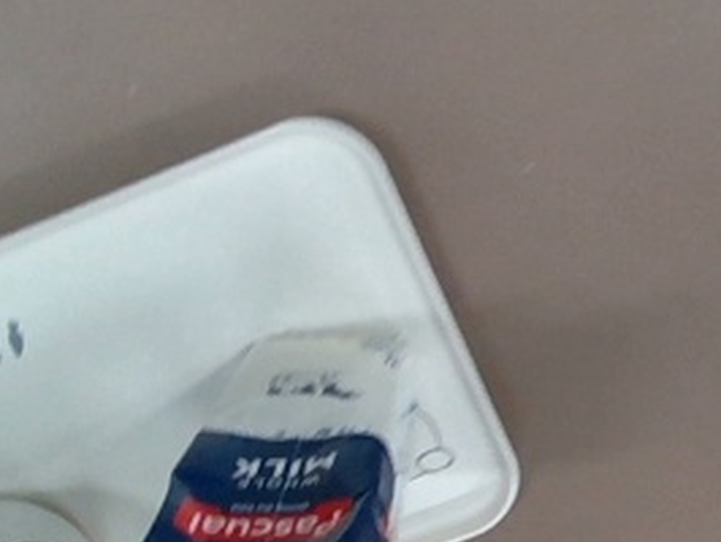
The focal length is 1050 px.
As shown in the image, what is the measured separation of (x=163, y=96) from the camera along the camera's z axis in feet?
1.592

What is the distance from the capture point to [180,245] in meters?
0.496

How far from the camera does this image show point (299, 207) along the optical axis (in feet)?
1.584

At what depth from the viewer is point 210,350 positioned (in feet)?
1.677

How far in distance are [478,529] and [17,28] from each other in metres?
0.306

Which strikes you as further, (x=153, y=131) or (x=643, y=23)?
(x=153, y=131)

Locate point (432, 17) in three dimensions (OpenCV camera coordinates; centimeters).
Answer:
(3.2, -10.7, 45.9)

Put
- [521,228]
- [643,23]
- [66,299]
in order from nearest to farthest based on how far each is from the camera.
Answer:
[643,23], [521,228], [66,299]

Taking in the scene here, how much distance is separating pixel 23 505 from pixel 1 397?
56 mm

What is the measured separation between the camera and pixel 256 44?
473 mm

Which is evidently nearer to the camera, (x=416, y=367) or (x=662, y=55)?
(x=662, y=55)

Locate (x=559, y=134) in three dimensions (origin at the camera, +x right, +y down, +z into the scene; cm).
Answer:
(8.9, -6.1, 46.6)

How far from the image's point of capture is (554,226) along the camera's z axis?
1.573 feet

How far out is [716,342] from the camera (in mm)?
486

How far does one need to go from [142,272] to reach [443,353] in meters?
0.141

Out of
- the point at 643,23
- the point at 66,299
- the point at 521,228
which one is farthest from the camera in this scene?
the point at 66,299

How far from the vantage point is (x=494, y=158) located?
1.554 ft

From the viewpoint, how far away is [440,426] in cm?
50.8

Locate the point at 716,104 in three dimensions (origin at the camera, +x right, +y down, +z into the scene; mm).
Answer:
(157, -75, 453)

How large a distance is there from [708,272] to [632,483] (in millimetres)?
117

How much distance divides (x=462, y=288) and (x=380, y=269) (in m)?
0.039

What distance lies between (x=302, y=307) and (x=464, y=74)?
0.129m
